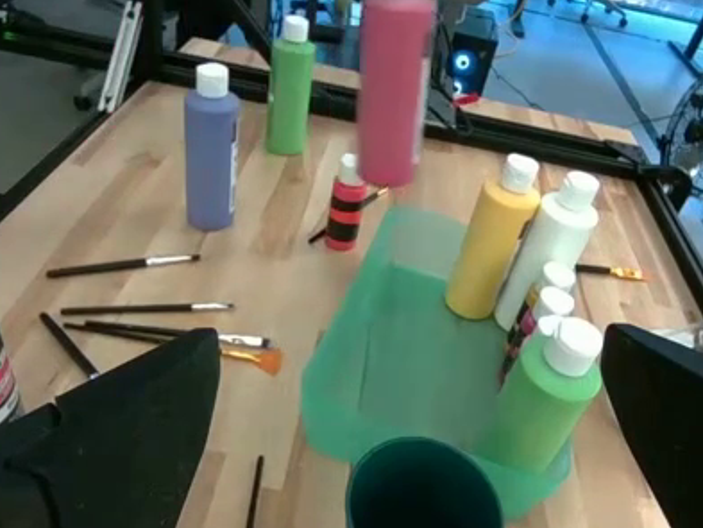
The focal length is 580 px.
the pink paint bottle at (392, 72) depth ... 15.4 in
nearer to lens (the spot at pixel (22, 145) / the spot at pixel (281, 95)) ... the spot at pixel (281, 95)
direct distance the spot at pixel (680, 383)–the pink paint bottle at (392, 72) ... 13.5 in
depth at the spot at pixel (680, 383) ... 3.3 in
